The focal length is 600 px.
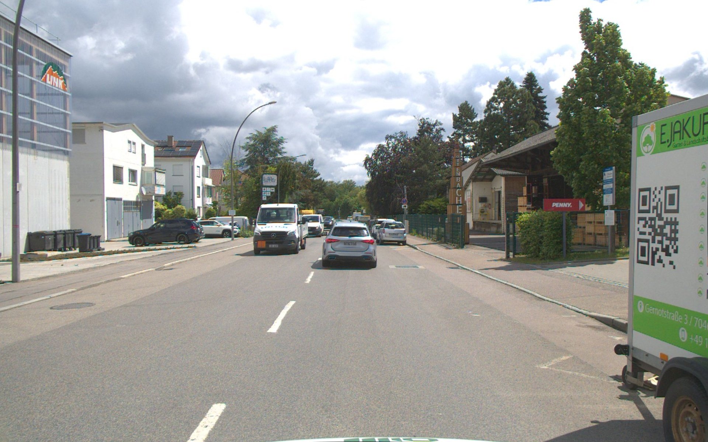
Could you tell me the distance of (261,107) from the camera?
148ft

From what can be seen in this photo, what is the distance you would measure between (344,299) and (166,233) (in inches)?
1245

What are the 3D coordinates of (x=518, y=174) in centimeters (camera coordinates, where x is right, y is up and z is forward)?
(1343, 351, 5050)

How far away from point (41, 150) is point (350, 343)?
39502 mm

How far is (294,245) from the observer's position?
27.0 metres

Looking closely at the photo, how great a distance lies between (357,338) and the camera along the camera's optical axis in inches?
309

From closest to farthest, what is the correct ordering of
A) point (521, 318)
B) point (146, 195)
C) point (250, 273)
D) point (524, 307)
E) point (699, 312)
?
point (699, 312), point (521, 318), point (524, 307), point (250, 273), point (146, 195)

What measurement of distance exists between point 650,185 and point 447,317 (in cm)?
554

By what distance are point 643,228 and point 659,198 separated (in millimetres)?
277

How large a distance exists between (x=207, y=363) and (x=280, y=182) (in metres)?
72.7

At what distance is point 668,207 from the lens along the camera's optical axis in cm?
437

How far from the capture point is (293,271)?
59.8 feet

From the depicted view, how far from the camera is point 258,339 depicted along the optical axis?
7.71 m

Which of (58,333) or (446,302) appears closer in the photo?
(58,333)

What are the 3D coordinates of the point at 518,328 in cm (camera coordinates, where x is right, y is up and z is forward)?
(234, -156, 878)

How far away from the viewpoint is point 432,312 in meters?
10.3

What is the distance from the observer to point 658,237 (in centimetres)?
451

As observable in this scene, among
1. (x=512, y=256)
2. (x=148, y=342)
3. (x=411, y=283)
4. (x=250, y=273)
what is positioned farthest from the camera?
(x=512, y=256)

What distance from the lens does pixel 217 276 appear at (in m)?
16.8

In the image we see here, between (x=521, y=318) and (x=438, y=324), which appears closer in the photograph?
(x=438, y=324)

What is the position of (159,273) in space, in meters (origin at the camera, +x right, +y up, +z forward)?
(-6.25, -1.68, 18.56)

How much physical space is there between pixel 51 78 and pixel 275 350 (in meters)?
37.2

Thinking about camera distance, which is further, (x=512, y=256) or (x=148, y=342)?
(x=512, y=256)
